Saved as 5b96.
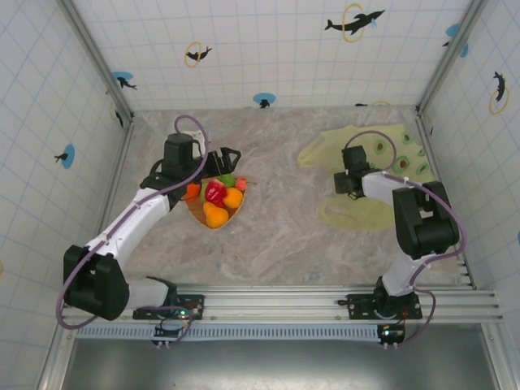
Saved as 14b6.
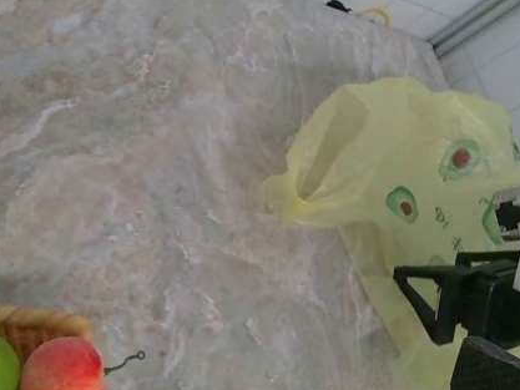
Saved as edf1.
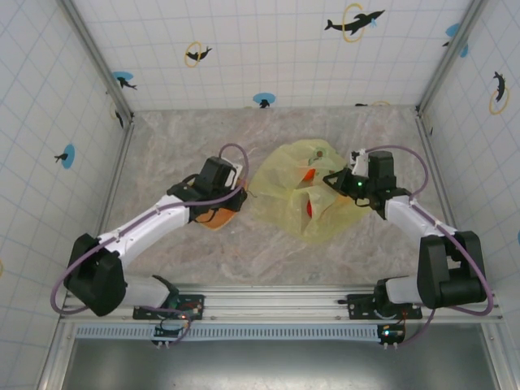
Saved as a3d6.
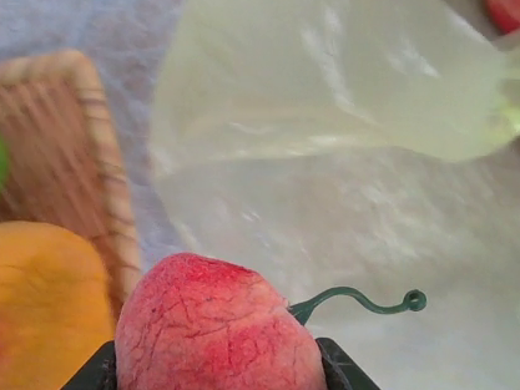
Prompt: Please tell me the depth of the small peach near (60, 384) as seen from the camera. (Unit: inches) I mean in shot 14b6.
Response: 8.1

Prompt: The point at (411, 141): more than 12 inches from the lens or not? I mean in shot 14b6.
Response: Yes.

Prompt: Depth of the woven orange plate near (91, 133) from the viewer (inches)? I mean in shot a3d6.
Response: 7.2

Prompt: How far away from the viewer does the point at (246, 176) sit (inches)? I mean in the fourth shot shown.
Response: 9.2

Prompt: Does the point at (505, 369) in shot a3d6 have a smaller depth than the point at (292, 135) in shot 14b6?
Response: Yes.

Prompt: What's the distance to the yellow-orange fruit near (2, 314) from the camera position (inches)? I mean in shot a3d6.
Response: 5.2

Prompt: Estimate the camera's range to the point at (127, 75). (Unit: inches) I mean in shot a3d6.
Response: 9.1

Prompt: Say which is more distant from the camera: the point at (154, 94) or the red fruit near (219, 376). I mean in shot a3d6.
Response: point at (154, 94)

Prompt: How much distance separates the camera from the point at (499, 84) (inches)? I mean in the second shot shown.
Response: 31.4

